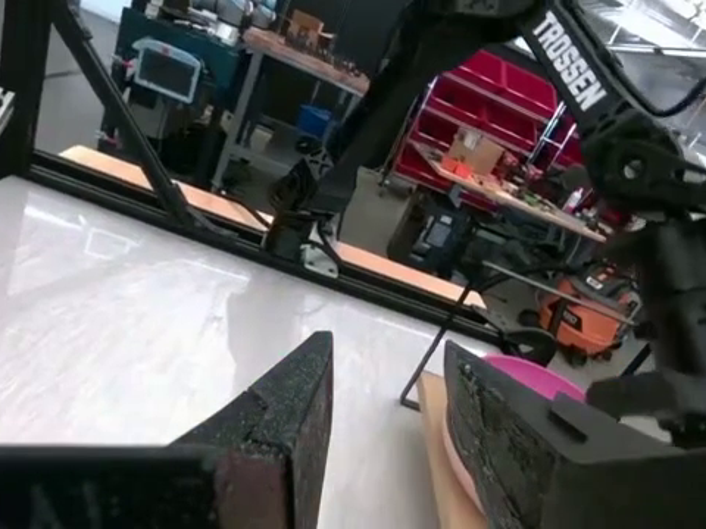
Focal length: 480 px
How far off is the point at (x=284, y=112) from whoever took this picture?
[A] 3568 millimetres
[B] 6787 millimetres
[A]
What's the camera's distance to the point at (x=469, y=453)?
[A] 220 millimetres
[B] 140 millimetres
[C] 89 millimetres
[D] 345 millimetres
[C]
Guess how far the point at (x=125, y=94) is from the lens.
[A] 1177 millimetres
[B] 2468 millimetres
[B]
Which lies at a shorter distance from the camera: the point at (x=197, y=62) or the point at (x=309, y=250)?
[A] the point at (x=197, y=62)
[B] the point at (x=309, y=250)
[B]
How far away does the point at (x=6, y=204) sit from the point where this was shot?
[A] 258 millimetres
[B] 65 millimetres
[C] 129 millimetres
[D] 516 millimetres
[D]
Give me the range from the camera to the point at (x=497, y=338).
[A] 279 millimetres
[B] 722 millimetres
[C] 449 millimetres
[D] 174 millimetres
[B]
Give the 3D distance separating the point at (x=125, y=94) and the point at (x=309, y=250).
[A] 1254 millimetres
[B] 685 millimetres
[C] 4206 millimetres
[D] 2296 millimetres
[D]
